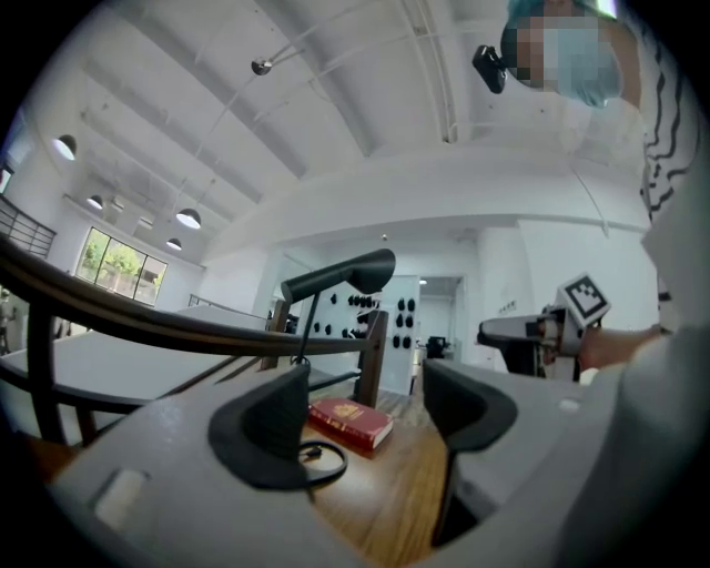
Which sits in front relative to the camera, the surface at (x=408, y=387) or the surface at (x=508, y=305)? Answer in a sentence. Comparing how far the surface at (x=408, y=387) and the surface at (x=508, y=305) are from the camera, the nearer is the surface at (x=508, y=305).
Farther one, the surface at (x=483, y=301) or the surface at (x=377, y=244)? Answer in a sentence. Of the surface at (x=483, y=301) and the surface at (x=377, y=244), the one farther from the camera is the surface at (x=377, y=244).
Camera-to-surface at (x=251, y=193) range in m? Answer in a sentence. In this image, the depth of the surface at (x=251, y=193) is roughly 3.5 m.
